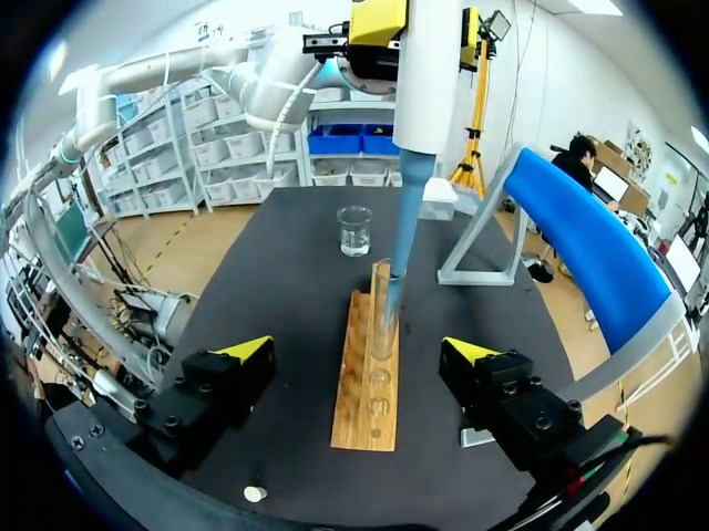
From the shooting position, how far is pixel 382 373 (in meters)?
0.211

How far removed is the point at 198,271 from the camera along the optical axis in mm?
1516

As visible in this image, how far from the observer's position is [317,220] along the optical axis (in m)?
0.575

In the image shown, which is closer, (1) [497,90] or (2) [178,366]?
(2) [178,366]

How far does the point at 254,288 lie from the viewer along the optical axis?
408 millimetres

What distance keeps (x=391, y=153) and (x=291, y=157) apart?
2.723 feet

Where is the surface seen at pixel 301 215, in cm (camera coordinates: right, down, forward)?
(-15.1, -11.3, 59.6)

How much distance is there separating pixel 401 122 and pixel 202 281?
5.941 feet

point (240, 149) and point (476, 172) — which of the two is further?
point (476, 172)

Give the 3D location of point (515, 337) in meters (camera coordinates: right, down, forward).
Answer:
(0.261, 0.134, 0.311)

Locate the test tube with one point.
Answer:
(382, 315)

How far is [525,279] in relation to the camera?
0.408 meters

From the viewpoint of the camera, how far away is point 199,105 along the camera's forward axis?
1.330 m

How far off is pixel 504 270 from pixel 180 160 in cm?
269.8

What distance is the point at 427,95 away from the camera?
2.96 inches

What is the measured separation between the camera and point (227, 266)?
45.0 centimetres

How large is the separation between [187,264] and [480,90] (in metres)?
2.673

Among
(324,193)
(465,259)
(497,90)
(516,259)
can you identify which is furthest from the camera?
(497,90)
